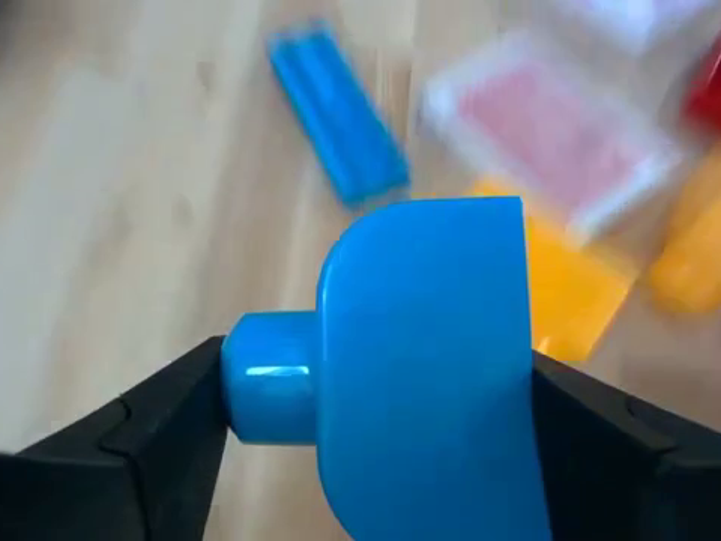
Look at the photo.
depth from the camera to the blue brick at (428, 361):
0.086m
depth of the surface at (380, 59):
0.251m
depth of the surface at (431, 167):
0.227m
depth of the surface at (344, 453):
0.085m
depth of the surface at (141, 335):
0.186m
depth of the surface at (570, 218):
0.221m
